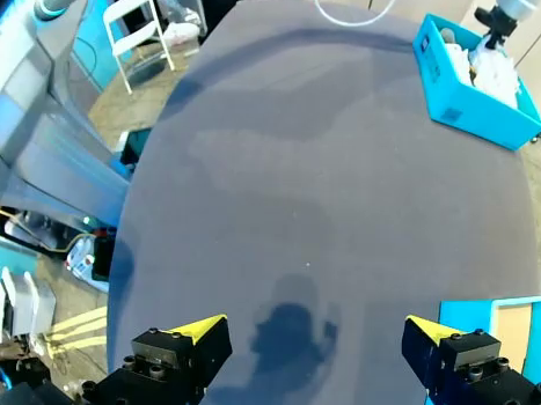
Q1. the depth at point (484, 139)?
A1. It's roughly 0.43 metres from the lens.

Q2. How much distance separates the camera from point (278, 220)?
A2. Around 0.41 metres.

Q3. What's the z-distance of point (520, 263) from the camera?
A3. I'd estimate 0.31 metres.

Q4. Camera distance of point (448, 175)?
A4. Maybe 0.41 metres.

Q5. is point (307, 54) nearer to camera compared to point (185, 273)
Yes or no?
A5. No

Q6. For this image, determine the depth of point (246, 206).
A6. Depth: 0.43 metres.

Q7. Please estimate how far point (484, 139) lies from point (520, 263).
A7. That's roughly 0.33 metres.

